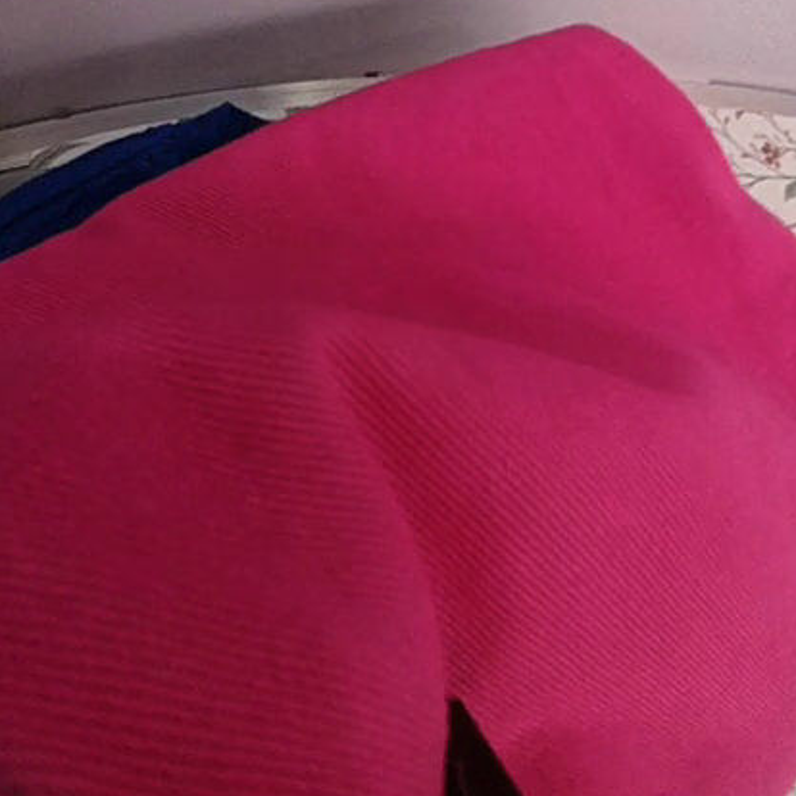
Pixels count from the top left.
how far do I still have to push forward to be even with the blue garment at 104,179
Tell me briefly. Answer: 102 millimetres forward.
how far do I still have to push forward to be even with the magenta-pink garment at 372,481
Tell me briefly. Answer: 9 millimetres forward.
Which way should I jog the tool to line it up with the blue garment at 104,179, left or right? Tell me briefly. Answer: Confirmed: left.
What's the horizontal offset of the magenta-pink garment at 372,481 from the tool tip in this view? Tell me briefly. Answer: 3 millimetres to the right, approximately.
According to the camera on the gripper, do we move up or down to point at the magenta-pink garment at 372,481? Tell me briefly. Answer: Camera frame says up.
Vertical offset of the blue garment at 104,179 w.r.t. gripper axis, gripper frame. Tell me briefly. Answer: I'd say 70 millimetres up.
